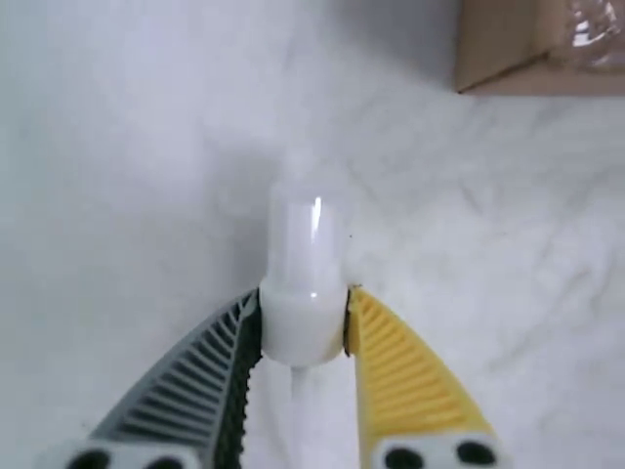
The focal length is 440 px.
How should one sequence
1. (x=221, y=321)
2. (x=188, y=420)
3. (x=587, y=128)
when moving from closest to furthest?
(x=188, y=420), (x=221, y=321), (x=587, y=128)

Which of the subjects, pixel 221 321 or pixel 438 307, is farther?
pixel 438 307

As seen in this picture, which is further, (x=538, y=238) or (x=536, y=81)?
(x=538, y=238)

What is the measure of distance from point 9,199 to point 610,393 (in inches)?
8.06

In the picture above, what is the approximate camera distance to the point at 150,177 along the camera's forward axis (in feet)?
0.461

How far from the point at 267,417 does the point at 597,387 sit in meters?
0.108

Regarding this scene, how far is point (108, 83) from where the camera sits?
0.138 metres

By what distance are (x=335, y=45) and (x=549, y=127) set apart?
0.228ft

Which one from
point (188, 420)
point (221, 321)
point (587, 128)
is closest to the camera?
point (188, 420)

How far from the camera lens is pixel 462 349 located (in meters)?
0.143

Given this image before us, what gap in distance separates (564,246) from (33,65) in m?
0.175

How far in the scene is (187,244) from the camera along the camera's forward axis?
143 millimetres

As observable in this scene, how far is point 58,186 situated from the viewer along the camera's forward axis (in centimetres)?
14.2

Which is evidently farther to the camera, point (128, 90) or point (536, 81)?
point (128, 90)

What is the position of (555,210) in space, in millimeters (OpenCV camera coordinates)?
(75, -8, 137)

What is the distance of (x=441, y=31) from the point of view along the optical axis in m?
0.132

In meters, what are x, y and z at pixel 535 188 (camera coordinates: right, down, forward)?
(0.069, -0.015, 0.136)

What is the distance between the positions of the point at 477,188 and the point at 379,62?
0.160 feet

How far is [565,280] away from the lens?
139 millimetres

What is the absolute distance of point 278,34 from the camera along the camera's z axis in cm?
13.4

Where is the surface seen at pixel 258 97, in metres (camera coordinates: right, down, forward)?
(-0.017, -0.043, 0.137)

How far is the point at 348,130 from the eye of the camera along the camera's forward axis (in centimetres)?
13.7

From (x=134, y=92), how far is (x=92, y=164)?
2.7 centimetres
